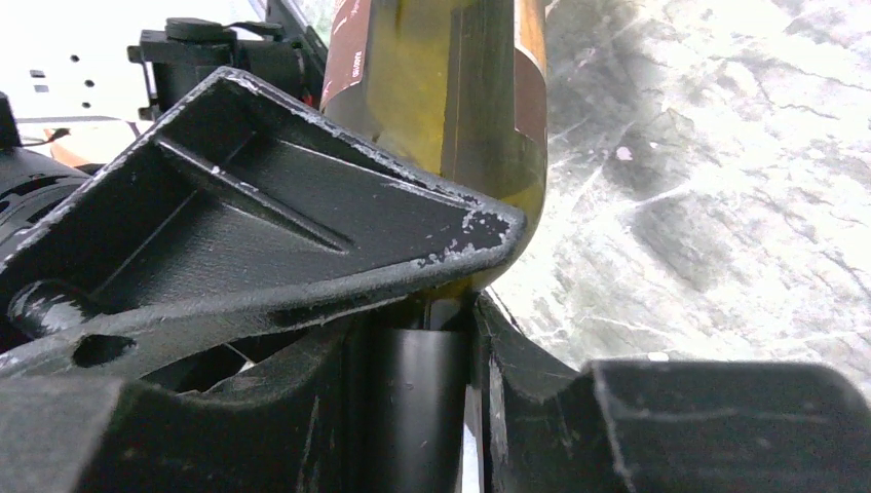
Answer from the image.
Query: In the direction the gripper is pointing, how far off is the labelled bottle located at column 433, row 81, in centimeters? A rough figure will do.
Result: 4
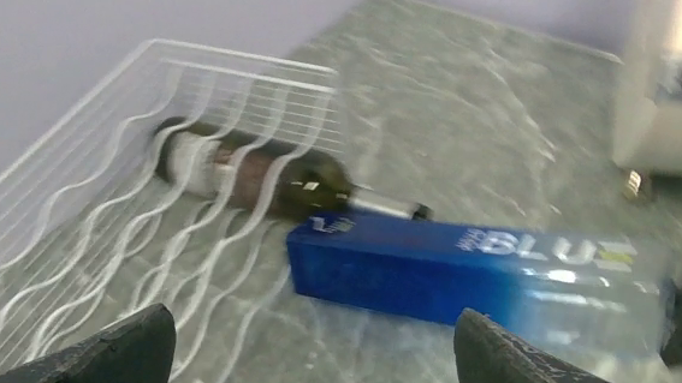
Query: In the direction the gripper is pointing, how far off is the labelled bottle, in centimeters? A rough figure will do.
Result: 27
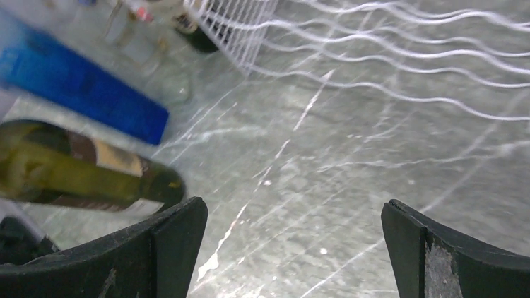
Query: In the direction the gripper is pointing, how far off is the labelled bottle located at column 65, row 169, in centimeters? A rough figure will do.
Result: 9
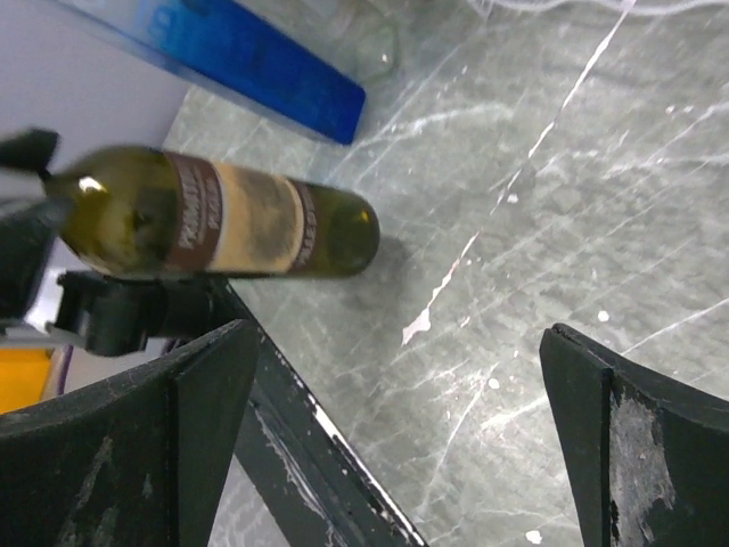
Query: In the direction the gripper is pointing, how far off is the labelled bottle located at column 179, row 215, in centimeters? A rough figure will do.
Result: 11
